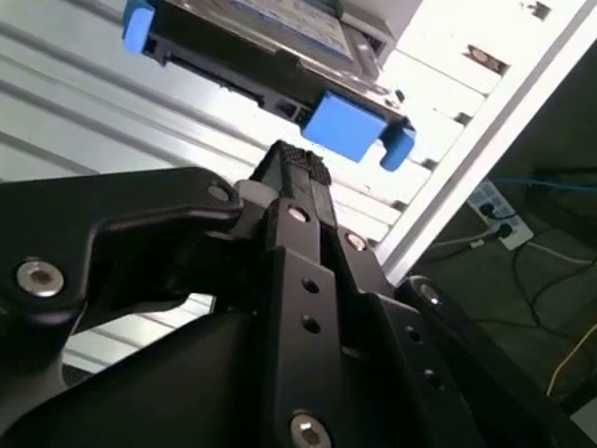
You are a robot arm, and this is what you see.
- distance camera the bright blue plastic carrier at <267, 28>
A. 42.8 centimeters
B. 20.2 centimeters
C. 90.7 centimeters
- B
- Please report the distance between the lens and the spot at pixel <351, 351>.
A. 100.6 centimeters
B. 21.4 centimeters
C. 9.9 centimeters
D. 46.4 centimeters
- C
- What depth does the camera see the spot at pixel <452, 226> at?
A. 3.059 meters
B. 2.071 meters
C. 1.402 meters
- C
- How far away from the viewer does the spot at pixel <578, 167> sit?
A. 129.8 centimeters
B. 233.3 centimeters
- A
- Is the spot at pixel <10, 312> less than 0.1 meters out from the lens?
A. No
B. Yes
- B
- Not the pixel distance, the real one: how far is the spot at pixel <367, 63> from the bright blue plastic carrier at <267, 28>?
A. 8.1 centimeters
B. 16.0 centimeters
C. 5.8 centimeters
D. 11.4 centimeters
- C
